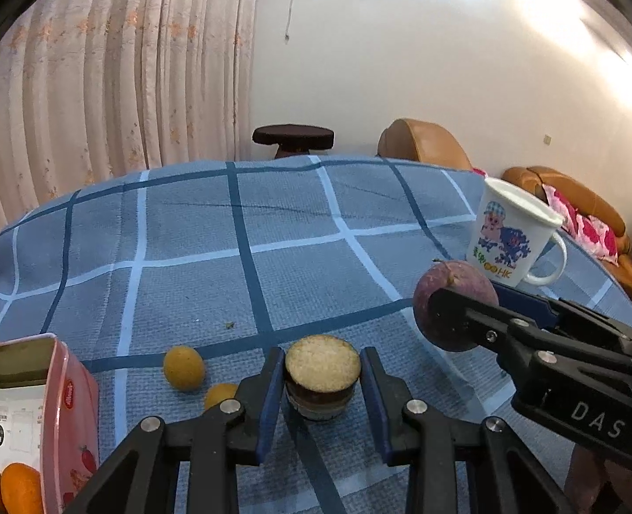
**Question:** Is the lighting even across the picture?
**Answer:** No, there is a bright glare on the wall at the upper right.

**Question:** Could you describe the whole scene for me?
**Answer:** A table with a blue checked cloth holds a few small fruits, a cartoon mug and a pink container, while black gripper jaws reach in from the bottom and right. Behind the table are a pale patterned curtain, a plain light wall, a dark stool and some brown leather-look seating.

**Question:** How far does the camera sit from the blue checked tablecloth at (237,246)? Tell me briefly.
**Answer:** About 249mm from the camera.

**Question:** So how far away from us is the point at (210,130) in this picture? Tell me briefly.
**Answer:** Depth: 1718mm.

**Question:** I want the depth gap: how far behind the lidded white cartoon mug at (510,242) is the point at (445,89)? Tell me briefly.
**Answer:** Estimated 1634mm.

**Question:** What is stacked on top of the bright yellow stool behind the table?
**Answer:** The stool is dark brown, with nothing on top.

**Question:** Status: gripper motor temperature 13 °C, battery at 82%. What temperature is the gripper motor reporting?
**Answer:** The gripper motor is reporting 13 °C.

